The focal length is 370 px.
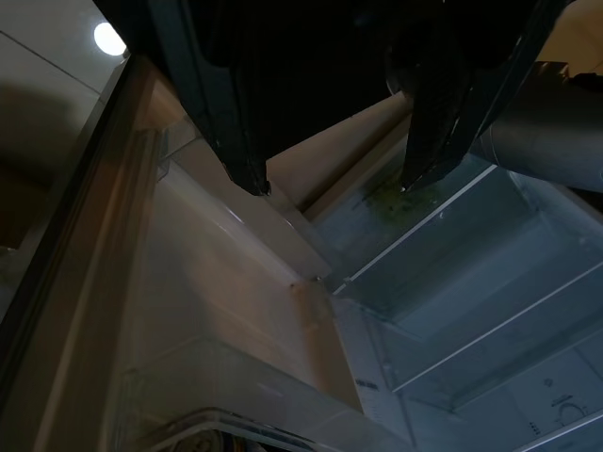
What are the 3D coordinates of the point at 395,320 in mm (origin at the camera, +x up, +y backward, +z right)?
(-203, -845, 210)

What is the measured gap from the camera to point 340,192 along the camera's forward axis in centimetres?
90.4

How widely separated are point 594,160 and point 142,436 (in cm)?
33.2

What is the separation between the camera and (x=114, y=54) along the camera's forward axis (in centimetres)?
68.2

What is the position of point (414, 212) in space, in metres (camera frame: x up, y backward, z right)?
(0.040, -0.761, 0.227)

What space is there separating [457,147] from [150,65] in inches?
24.02

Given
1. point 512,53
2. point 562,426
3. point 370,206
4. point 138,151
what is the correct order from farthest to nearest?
point 370,206, point 562,426, point 138,151, point 512,53

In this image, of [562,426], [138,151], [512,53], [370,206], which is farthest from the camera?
[370,206]

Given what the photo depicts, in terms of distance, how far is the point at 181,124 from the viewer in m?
0.446

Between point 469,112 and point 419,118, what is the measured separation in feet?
0.055

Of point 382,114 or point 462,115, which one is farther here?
point 382,114

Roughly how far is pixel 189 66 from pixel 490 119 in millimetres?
59

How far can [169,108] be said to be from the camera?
0.519 metres

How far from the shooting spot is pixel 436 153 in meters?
0.083

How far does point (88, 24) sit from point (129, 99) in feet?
0.977

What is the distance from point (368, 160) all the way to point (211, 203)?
481mm

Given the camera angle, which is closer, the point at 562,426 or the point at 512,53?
the point at 512,53

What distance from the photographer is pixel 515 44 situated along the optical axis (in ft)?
0.204

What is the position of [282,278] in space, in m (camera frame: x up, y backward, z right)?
(-0.084, -0.669, -0.038)

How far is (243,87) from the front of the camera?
0.233ft

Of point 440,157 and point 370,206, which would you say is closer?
point 440,157

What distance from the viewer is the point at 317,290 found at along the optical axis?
0.703 m

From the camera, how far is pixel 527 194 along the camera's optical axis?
0.690 metres
